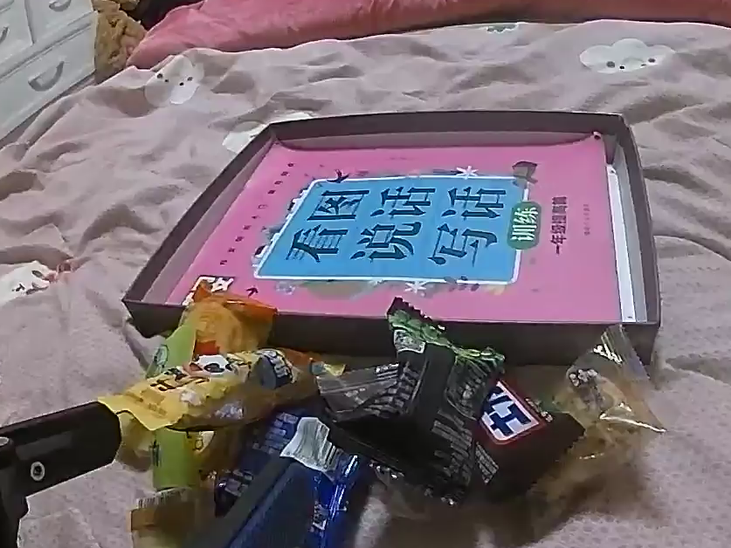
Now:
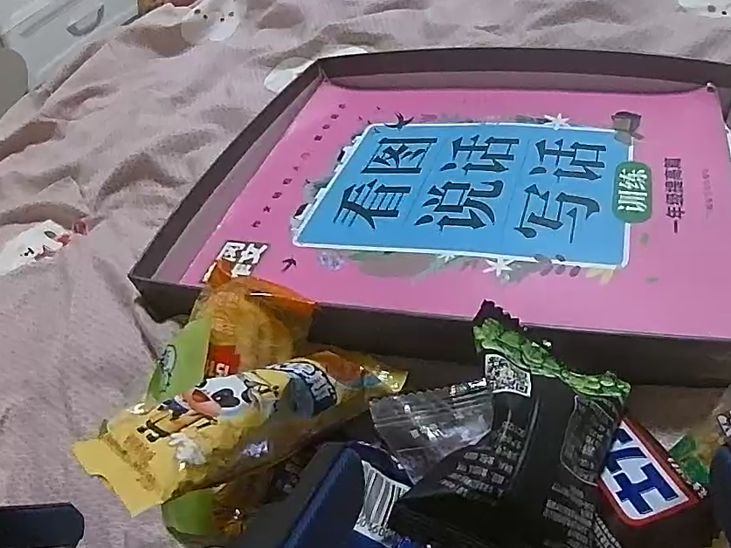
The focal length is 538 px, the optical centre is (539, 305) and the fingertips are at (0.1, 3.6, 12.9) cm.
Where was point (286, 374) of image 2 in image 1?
[255, 355]
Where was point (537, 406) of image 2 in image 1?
[427, 358]
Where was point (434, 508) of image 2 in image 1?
[358, 429]
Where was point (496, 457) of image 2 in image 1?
[398, 391]
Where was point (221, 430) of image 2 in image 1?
[212, 385]
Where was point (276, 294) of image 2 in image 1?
[246, 302]
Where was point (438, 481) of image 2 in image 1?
[361, 409]
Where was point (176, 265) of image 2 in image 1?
[161, 292]
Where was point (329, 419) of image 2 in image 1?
[286, 394]
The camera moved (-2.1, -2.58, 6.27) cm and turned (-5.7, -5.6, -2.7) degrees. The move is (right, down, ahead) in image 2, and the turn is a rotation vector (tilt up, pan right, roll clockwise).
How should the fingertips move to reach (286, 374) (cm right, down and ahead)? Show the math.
Match in image 1: (255, 355)
Lens distortion: significant, but it mostly cancels in the depth
With the camera's turn undone = (255, 355) rotated by (5.7, 5.6, 2.7) degrees = (319, 289)
Shift in y = 289 − 374 = -85 px
Pixels from centre = 289 − 305 = -16 px
Depth = (focal length × move down − pixels from centre × move ahead) ÷ shift = (538 × (-2.58) − (-16) × 6.27) ÷ (-85) = (-1388.04 − (-100.32)) ÷ (-85) = -1287.72 ÷ (-85) = 15.1 cm
Right of the camera ≈ -7.7 cm
Down from the camera ≈ 2.2 cm
Offset = (right, down, depth) − fingertips = (-7.7, 2.2, 15.1) − (0.1, 3.6, 12.9) = (-7.8, -1.4, 2.2) cm
Between the fingers? no
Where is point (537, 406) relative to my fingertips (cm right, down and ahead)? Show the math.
Match in image 1: (427, 358)
Lens distortion: small
With the camera's turn undone = (427, 358) rotated by (5.7, 5.6, 2.7) degrees = (480, 300)
Shift in y = 300 − 406 = -106 px
Pixels from centre = 300 − 305 = -5 px
Depth = (focal length × move down − pixels from centre × move ahead) ÷ shift = (538 × (-2.58) − (-5) × 6.27) ÷ (-106) = (-1388.04 − (-31.35)) ÷ (-106) = -1356.69 ÷ (-106) = 12.8 cm
Right of the camera = (x − centre x) × depth ÷ focal length = (537 − 539) × 12.8 ÷ 538 = 0.0 cm
Down from the camera = (y − centre y) × depth ÷ focal length = (406 − 305) × 12.8 ÷ 538 = 2.4 cm
Offset = (right, down, depth) − fingertips = (0.0, 2.4, 12.8) − (0.1, 3.6, 12.9) = (-0.1, -1.2, -0.1) cm
Between the fingers? maybe
